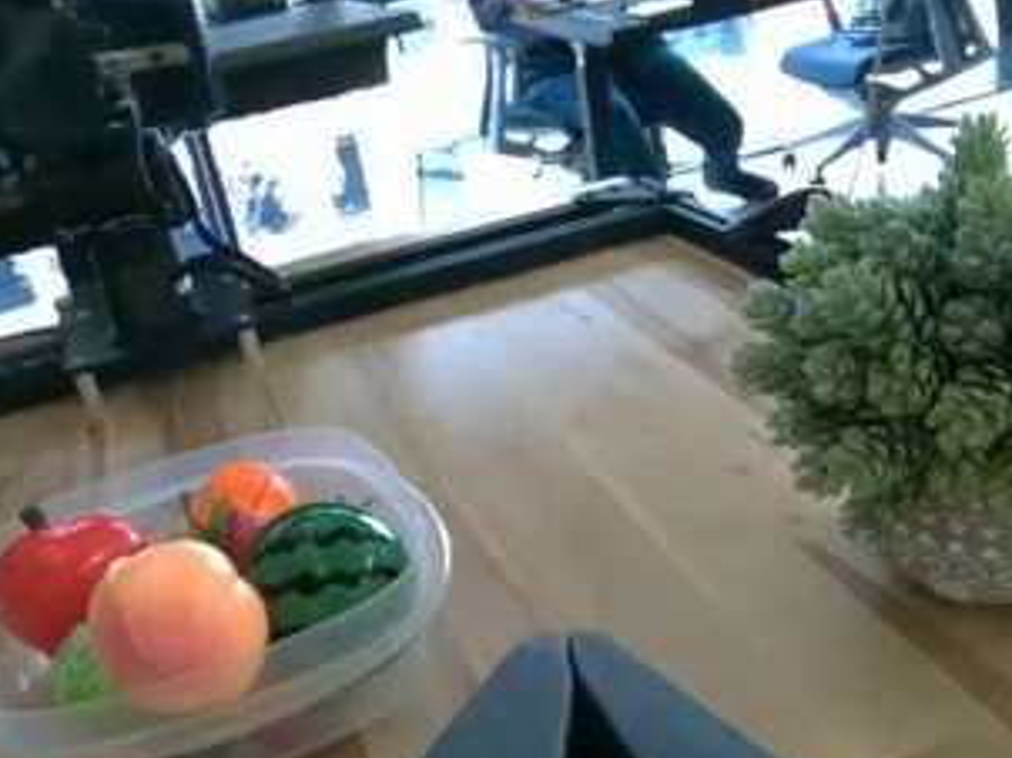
Which direction, right or left, should a viewer glance to move from the striped green ball @ (x=326, y=561) over to the red ball @ (x=58, y=571) in this picture?
Answer: Left.
With x increasing to the right across the image, is the x-coordinate of the red ball @ (x=58, y=571) greater than that of the striped green ball @ (x=326, y=561)?
Answer: No.
